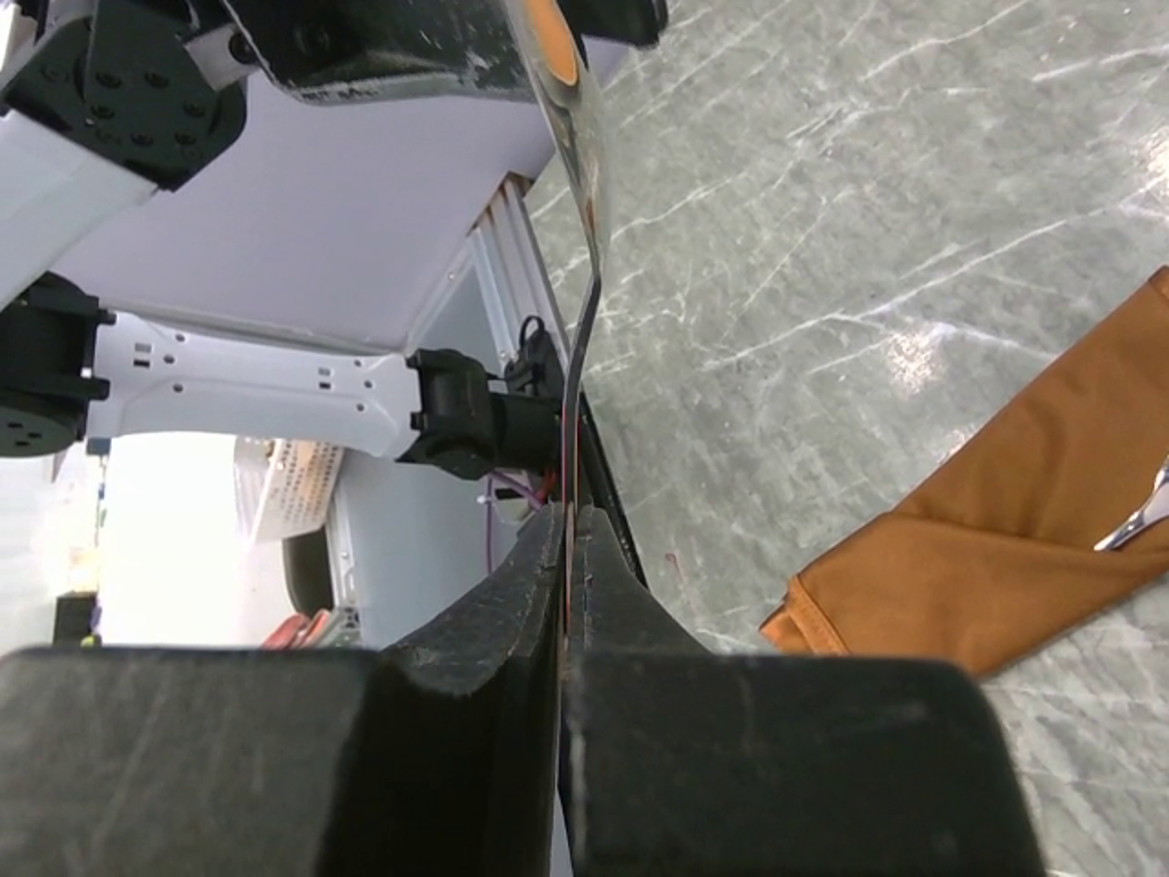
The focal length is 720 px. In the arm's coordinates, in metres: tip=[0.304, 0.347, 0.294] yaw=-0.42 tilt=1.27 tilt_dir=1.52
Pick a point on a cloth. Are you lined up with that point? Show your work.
Cloth: at (979, 567)
Spot straight below the gripper: (1043, 562)
Offset right in the picture ~ -0.028 m
Offset up in the picture ~ -0.001 m
Picture right, in the arm's axes = (cos(yaw), sin(yaw)) = (cos(-0.42), sin(-0.42)) = (0.913, -0.408)
Picture up, in the arm's axes = (-sin(yaw), cos(yaw)) = (0.408, 0.913)
Move = offset right * picture right + offset up * picture up = -0.028 * (0.913, -0.408) + (-0.001) * (0.408, 0.913) = (-0.026, 0.011) m
Goal = tip + move = (0.304, 0.347) + (-0.026, 0.011) = (0.278, 0.358) m
Length of the move = sqrt((-0.026)**2 + 0.011**2) = 0.028 m
Lined up (within 0.02 m)? 0.028 >= 0.02, so no
